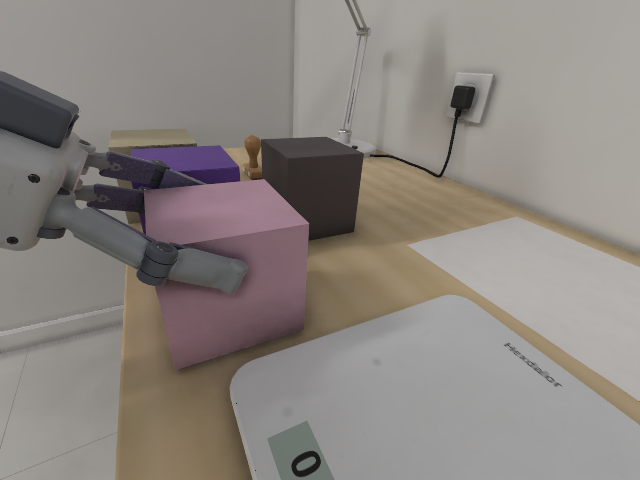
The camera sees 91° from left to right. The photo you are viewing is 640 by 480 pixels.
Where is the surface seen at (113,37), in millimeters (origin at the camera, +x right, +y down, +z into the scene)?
(-661, -648, 1006)

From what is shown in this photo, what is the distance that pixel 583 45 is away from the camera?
0.44m

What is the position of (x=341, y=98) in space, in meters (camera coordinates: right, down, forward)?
(0.070, -0.458, 1.017)

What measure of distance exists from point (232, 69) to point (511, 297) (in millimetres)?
1242

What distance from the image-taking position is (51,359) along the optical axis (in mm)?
1266

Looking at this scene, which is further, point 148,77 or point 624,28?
point 148,77

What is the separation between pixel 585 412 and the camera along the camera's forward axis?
19.6cm

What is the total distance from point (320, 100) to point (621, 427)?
3.775ft

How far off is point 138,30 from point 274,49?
1.528 feet

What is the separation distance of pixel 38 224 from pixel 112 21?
3.904 ft

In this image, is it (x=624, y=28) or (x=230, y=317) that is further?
(x=624, y=28)

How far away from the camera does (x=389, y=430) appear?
0.587 ft

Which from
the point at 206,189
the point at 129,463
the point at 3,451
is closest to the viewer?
the point at 129,463

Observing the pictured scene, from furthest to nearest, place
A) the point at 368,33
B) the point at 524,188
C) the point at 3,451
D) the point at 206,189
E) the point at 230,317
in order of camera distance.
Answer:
1. the point at 3,451
2. the point at 368,33
3. the point at 524,188
4. the point at 206,189
5. the point at 230,317

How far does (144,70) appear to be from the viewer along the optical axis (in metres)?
1.08

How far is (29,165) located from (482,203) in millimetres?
593

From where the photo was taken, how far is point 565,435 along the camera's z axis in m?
0.18

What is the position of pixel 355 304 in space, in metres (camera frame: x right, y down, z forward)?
(0.034, 0.062, 0.300)

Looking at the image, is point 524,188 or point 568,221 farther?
point 524,188

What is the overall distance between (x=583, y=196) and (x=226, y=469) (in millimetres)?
575

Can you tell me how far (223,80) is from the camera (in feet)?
3.93

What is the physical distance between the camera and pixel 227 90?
1.22 m

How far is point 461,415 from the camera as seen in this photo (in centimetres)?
18.9
